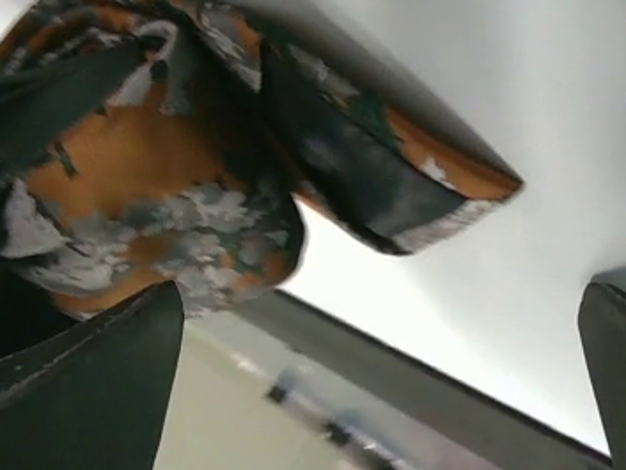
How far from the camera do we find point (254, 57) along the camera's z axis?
147mm

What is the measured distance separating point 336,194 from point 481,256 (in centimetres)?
4.1

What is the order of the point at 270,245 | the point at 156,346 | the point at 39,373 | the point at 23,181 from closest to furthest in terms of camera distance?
the point at 39,373 → the point at 156,346 → the point at 23,181 → the point at 270,245

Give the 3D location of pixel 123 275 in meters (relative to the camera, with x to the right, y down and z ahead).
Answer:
(-0.046, 0.010, 0.177)

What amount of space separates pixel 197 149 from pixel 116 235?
2.8cm

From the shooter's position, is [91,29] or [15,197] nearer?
[15,197]

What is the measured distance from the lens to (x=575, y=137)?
4.28 inches

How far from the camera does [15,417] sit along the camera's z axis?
0.087 m

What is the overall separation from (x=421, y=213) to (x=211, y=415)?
4.749ft

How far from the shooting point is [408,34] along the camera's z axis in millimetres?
116

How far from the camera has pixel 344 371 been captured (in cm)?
47.0

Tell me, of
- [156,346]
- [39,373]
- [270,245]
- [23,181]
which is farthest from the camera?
[270,245]

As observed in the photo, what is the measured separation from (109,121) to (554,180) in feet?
0.305

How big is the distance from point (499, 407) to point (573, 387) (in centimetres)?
8.9

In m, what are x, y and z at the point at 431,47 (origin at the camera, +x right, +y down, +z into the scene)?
(0.020, -0.032, 0.115)

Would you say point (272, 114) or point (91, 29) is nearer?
point (272, 114)

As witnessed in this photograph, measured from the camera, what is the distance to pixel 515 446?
12.97 inches

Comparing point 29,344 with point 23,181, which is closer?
point 23,181

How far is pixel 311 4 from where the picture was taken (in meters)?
0.130

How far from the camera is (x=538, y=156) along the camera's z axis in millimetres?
121

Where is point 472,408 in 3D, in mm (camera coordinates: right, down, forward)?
(76, 82, 325)

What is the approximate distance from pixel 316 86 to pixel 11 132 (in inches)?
3.33

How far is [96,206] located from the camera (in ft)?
0.533
